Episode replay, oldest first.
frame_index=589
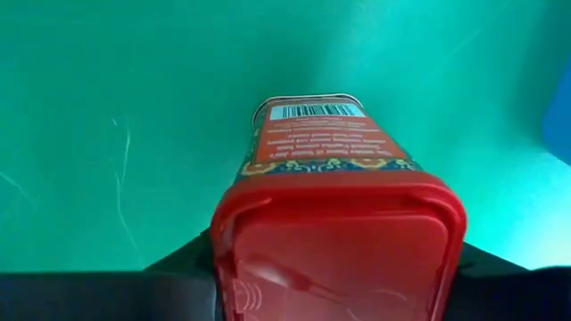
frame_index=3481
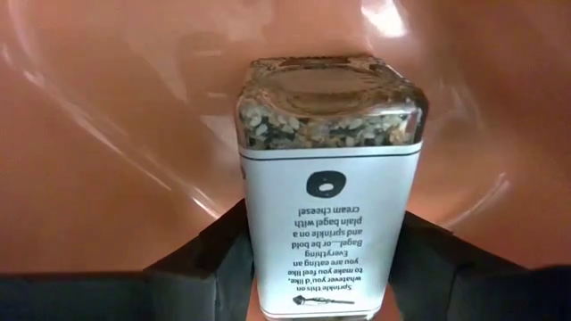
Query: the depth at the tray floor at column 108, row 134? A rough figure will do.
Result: roughly 105 millimetres
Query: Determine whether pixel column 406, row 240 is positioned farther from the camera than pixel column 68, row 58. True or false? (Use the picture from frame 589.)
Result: false
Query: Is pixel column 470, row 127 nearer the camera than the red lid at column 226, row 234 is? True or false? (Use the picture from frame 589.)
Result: false
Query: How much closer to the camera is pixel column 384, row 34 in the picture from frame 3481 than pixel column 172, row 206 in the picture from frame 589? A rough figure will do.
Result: 50 millimetres
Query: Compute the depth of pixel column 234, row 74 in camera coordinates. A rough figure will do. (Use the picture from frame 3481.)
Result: roughly 95 millimetres
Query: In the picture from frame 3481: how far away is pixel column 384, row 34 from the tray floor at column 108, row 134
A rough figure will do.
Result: roughly 101 millimetres
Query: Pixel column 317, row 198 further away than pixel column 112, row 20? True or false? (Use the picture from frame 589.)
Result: false
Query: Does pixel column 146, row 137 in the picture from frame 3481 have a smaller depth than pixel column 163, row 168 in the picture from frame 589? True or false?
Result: true
